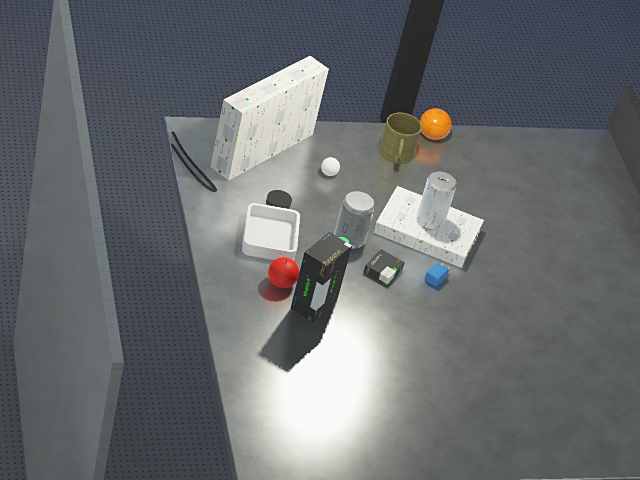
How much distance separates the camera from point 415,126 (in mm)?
4407

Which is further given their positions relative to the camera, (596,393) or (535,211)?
(535,211)

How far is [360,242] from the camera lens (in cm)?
413.3

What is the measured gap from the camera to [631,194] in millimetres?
4485

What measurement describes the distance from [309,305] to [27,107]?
6.127 ft

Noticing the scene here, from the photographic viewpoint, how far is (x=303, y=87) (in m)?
4.252

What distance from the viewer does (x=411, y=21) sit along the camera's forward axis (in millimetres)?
5503

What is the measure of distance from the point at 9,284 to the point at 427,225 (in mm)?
1319

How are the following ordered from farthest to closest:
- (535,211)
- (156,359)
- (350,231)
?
(156,359) → (535,211) → (350,231)

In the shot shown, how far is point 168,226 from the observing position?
17.194 ft

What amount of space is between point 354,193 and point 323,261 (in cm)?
30.5

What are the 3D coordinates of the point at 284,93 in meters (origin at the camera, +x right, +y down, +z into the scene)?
(-0.080, -0.329, 4.201)

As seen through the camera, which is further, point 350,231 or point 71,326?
point 350,231

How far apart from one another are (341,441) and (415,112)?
7.550ft

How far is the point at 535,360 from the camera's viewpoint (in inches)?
157.15

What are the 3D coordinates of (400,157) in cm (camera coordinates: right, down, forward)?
(18.7, -19.1, 434.1)

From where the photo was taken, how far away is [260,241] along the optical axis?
13.454ft
